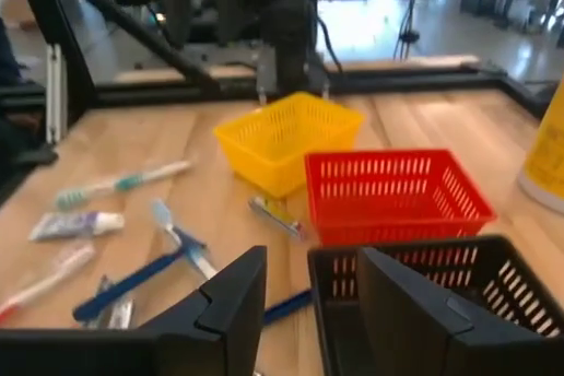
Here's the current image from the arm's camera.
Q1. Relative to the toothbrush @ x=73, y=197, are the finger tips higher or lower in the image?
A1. The finger tips are lower in the image.

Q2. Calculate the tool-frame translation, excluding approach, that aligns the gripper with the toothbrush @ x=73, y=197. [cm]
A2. The in-plane displacement from the gripper axis to the toothbrush @ x=73, y=197 amounts to 25.3 cm left and 8.5 cm down.

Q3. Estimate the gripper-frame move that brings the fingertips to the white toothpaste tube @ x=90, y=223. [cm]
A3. The fingertips will meet the white toothpaste tube @ x=90, y=223 after a gripper-frame move of 20.9 cm left, 9.4 cm down and 23.2 cm forward.

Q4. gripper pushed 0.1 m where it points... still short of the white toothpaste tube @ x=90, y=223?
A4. yes

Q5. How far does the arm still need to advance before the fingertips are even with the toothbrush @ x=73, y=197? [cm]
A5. Measured along the approach axis, the fingertips are short of the toothbrush @ x=73, y=197 by 28.4 cm.

